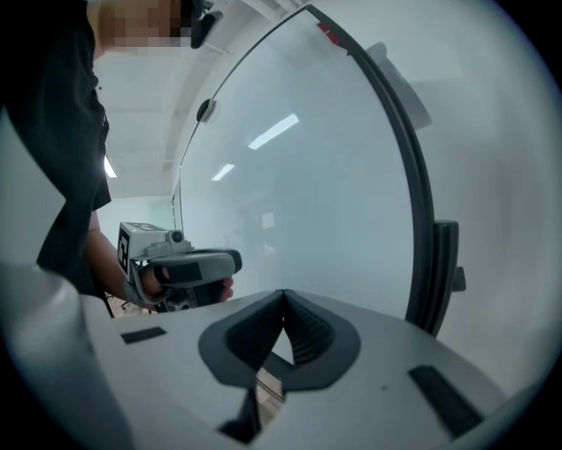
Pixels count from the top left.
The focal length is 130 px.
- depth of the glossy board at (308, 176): 17.3 centimeters
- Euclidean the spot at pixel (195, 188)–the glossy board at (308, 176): 61.2 centimeters
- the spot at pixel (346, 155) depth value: 13.6 centimeters
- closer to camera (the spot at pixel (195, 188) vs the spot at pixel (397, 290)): the spot at pixel (397, 290)
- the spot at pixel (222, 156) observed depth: 34.4 centimeters
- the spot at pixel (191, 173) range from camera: 61.5 centimeters
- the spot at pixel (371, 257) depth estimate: 12.9 centimeters
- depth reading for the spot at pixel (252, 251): 27.7 centimeters
